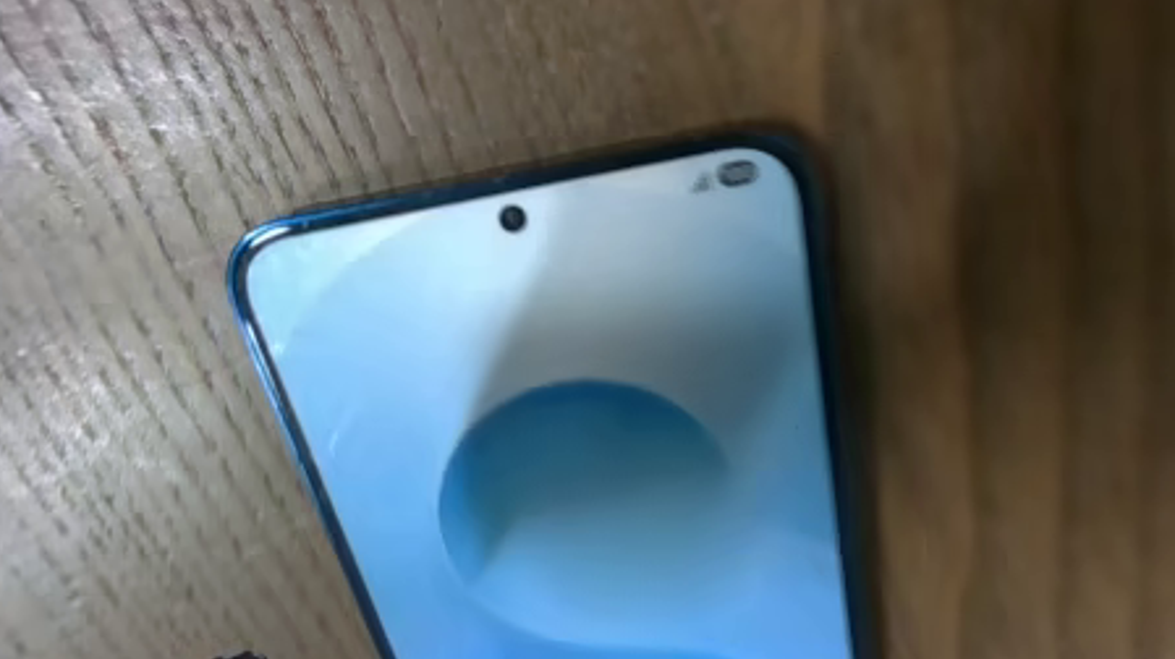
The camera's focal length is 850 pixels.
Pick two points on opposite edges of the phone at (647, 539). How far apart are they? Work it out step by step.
Real size ≈ 7.6 cm
Opposite edges: (349, 572), (848, 517)
Apparent size = √((848 - 349)² + (572 - 517)²) = 502 px
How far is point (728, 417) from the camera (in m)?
0.122
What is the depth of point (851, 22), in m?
0.108
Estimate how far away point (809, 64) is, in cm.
10.9
